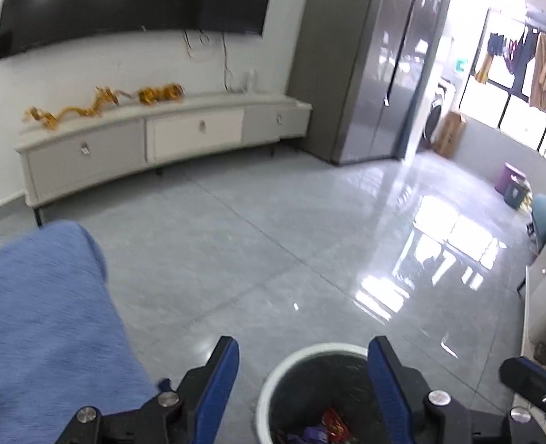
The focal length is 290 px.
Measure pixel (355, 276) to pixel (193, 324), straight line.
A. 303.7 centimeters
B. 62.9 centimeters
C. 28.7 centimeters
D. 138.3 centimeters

B

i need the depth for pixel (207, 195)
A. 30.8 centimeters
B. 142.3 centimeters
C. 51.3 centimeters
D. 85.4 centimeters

B

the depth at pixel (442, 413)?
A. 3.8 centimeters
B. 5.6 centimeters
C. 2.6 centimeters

B

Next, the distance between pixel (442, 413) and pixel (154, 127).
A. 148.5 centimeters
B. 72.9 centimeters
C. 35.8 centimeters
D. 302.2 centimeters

A

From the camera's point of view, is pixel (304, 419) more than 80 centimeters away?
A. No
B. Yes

A

